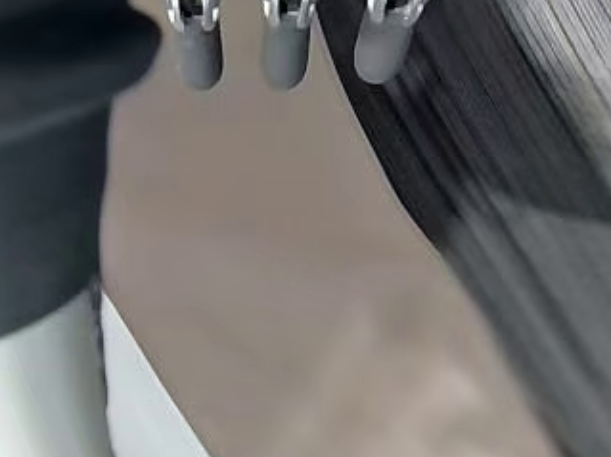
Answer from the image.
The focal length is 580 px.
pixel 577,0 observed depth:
67.6cm
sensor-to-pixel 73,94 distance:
6.1cm
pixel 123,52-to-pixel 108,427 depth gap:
5.0cm
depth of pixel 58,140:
6.5cm
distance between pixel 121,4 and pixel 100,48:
0.7cm
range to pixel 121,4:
6.4cm
